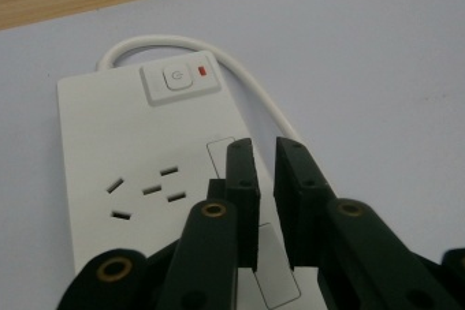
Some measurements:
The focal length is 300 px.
To fit around the power button at (x=177, y=73), the fingers should spread 12 mm.
The power strip is at a depth of 145 mm.
The camera is separated from the power button at (x=177, y=73) by 159 mm.
Taking depth into account, the power button at (x=177, y=73) and the power strip at (x=152, y=122) are 32 mm apart.
